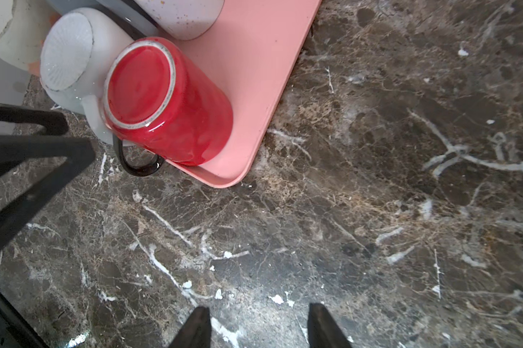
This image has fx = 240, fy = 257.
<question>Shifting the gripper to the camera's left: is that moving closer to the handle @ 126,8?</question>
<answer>yes</answer>
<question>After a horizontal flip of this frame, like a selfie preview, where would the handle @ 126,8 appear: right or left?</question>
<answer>right</answer>
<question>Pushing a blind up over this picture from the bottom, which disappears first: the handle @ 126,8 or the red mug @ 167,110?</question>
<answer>the red mug</answer>
